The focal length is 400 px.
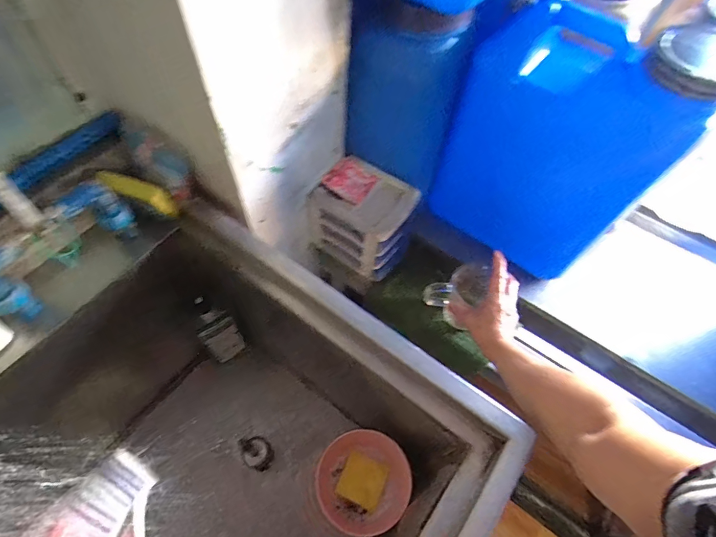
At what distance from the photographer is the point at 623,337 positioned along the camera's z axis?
3.330ft

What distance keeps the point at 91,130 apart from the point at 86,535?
20.79 inches

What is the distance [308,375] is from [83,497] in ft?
1.733

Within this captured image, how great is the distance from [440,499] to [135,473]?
0.341m

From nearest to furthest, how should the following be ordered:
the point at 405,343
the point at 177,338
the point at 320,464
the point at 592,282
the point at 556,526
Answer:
the point at 405,343 → the point at 320,464 → the point at 177,338 → the point at 592,282 → the point at 556,526

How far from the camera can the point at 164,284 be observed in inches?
27.07

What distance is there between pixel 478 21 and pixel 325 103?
0.818ft

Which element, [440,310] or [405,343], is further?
[440,310]

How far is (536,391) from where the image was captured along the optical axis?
0.478 m

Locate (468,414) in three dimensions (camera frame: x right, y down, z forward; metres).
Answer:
(0.129, 0.171, 0.463)

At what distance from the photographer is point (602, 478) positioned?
353mm

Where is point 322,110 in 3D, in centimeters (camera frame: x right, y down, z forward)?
(-5.5, -24.5, 61.9)

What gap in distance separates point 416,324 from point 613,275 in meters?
0.561

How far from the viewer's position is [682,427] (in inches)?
28.21

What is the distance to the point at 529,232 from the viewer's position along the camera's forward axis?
81.5 centimetres

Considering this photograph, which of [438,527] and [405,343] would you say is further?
[405,343]

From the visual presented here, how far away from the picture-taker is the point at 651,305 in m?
0.971

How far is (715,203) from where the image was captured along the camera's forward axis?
3.806 feet

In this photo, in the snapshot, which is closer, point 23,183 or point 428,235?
point 23,183

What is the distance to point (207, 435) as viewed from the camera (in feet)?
2.548

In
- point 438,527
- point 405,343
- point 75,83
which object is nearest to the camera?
point 438,527

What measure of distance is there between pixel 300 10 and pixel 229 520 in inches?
32.83

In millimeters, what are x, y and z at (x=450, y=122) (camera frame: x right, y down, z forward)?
(167, -264, 736)
